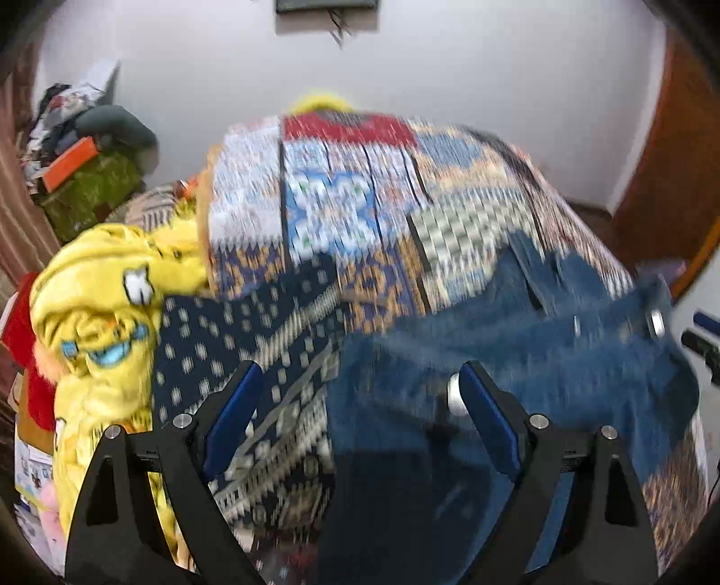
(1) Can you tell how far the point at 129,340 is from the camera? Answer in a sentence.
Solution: The distance from the camera to the point at 129,340 is 7.5 inches.
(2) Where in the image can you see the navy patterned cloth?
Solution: 252,333
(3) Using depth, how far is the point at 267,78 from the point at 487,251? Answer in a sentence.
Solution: The 3D distance between the point at 267,78 and the point at 487,251 comes to 44.9 inches.
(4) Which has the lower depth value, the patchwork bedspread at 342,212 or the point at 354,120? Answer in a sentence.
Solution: Of the point at 354,120 and the patchwork bedspread at 342,212, the one nearer the lens is the patchwork bedspread at 342,212.
